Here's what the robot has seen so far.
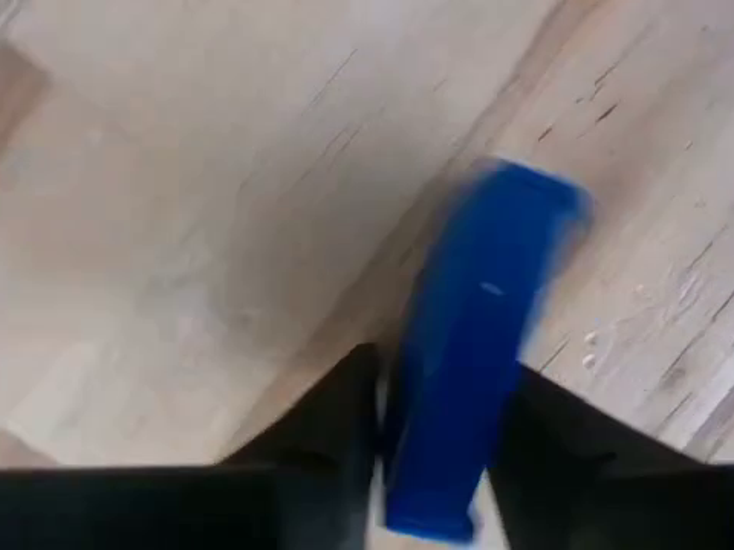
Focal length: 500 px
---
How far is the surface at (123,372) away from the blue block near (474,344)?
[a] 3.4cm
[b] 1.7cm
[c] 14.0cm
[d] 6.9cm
[d]

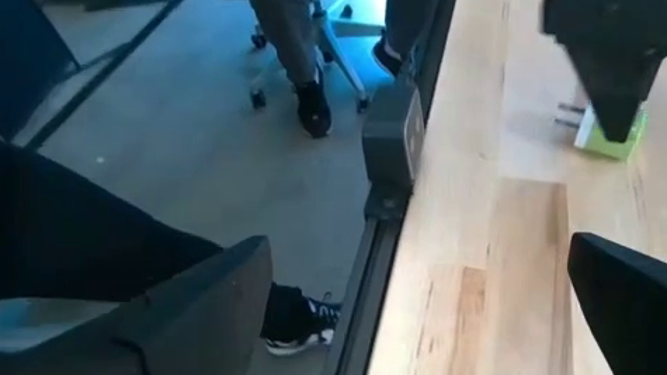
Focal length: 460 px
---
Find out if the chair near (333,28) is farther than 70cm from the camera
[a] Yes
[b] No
[a]

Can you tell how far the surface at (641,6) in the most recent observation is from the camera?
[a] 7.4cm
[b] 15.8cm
[b]

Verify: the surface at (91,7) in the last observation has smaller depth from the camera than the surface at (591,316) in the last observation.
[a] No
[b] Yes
[a]

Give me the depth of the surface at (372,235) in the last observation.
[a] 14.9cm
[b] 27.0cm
[b]

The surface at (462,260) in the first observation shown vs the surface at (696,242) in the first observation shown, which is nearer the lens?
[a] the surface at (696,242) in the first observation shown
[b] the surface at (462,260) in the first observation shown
[b]

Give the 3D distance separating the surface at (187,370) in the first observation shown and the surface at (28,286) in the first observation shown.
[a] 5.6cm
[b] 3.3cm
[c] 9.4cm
[b]

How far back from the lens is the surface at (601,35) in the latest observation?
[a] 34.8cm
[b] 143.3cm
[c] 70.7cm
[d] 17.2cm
[d]

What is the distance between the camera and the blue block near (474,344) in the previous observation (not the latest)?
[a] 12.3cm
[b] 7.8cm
[b]

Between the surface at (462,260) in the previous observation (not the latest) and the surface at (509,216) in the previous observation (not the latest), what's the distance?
1.0cm

